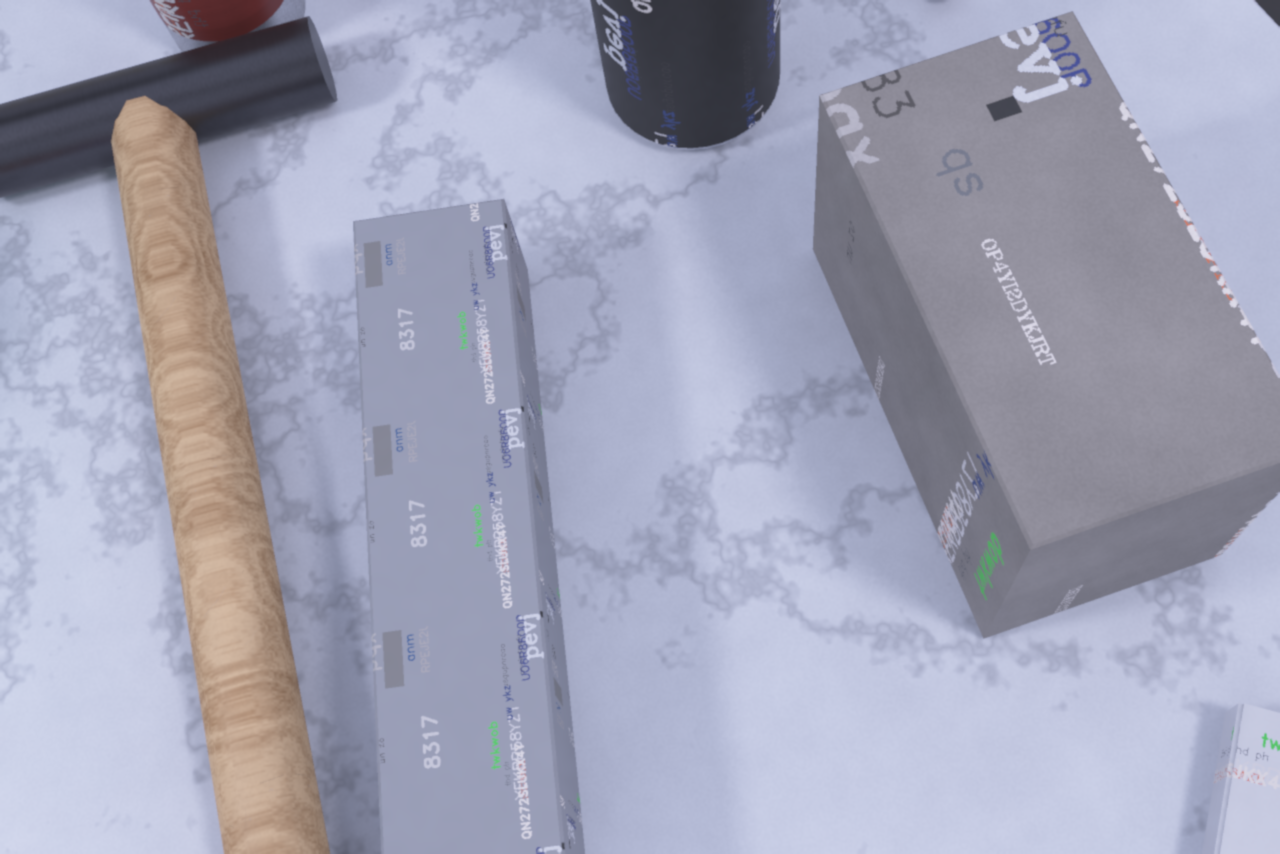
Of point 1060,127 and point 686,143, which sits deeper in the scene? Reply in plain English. Looking at point 1060,127 and point 686,143, the one further back is point 686,143.
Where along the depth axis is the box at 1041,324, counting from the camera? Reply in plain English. The box at 1041,324 sits 12.7 in from the camera.
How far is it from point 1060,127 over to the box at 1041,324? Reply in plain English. The estimated distance from the box at 1041,324 to point 1060,127 is 2.0 in.
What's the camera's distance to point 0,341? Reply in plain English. In this image, the depth of point 0,341 is roughly 17.1 in.
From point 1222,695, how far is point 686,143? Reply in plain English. Point 1222,695 and point 686,143 are 8.3 in apart.
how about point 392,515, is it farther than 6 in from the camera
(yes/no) yes
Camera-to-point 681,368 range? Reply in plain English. From the lens, point 681,368 is about 16.1 in away.
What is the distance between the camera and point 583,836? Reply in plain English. In camera coordinates, point 583,836 has a depth of 14.3 in.
